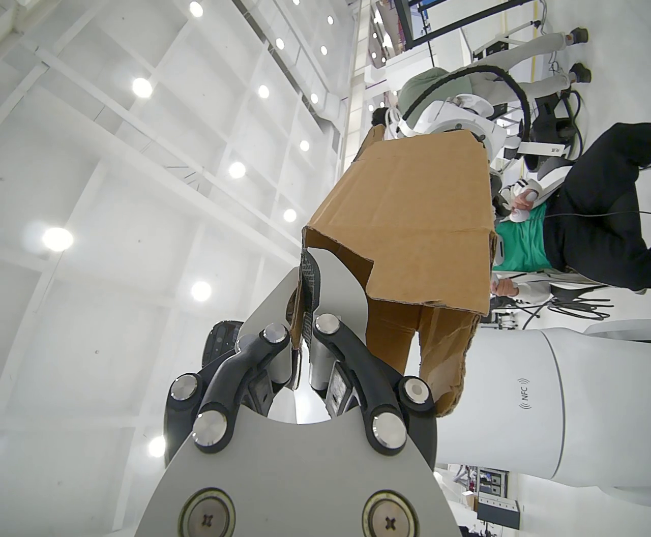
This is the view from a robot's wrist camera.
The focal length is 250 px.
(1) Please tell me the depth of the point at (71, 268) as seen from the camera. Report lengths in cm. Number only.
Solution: 264.4
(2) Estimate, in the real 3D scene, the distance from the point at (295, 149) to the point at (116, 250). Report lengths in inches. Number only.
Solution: 120.6
